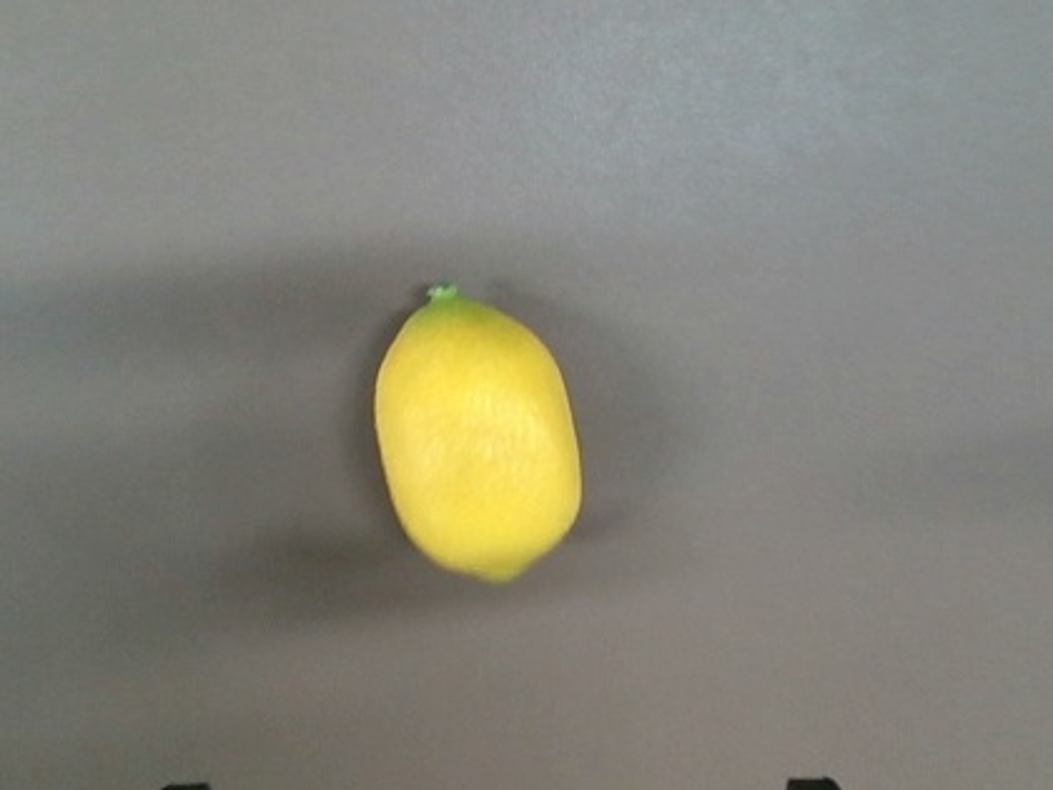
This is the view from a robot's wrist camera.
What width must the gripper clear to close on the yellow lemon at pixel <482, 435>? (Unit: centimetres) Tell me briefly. The real width of the yellow lemon at pixel <482, 435> is roughly 5.8 centimetres.
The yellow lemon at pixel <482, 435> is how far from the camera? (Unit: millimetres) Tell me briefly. The range from the camera to the yellow lemon at pixel <482, 435> is 276 millimetres.
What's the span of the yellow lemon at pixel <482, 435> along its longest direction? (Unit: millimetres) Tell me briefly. Tip to tip, the yellow lemon at pixel <482, 435> measures about 93 millimetres.
